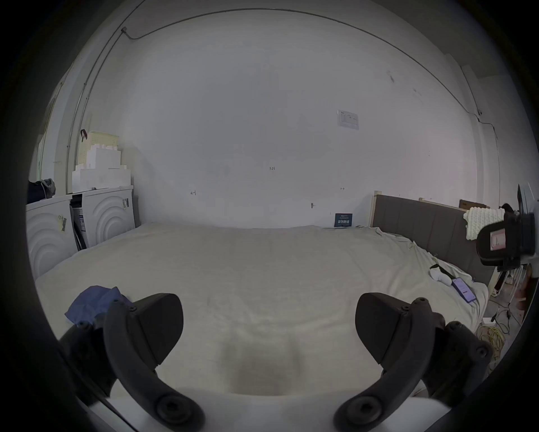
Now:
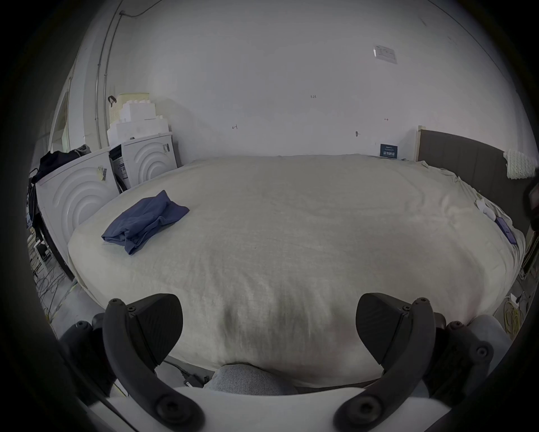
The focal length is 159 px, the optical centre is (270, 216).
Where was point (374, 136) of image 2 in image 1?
[329, 206]
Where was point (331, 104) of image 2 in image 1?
[288, 176]
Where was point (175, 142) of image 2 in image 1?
[135, 196]
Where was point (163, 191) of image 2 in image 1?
[116, 288]
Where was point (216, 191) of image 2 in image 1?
[165, 287]
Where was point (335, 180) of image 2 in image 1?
[281, 277]
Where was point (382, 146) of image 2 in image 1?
[337, 215]
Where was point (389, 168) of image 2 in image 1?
[340, 247]
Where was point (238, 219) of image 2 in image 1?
[184, 333]
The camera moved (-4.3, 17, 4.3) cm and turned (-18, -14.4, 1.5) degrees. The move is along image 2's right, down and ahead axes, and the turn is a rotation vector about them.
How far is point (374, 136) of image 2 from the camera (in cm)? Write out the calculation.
Match in image 1: (329, 206)
Lens distortion: too large to triangulate
Depth: about 98.9 cm
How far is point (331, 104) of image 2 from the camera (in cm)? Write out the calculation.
Match in image 1: (288, 176)
Lens distortion: too large to triangulate
Depth: about 94.9 cm
